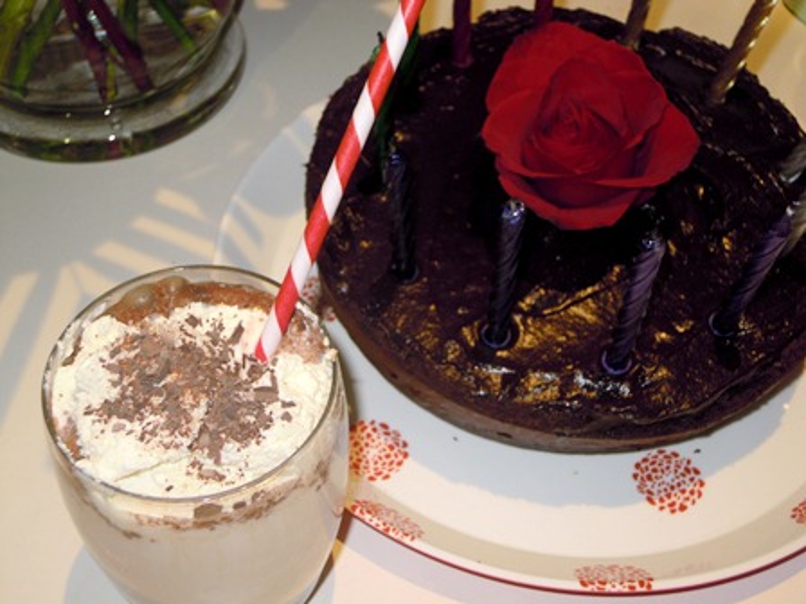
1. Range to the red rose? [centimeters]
47.4 cm
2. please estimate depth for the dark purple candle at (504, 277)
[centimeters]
47.1 cm
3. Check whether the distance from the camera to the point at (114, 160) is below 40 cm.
no
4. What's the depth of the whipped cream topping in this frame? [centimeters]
42.4 cm
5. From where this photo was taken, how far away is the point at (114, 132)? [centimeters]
58.5 cm
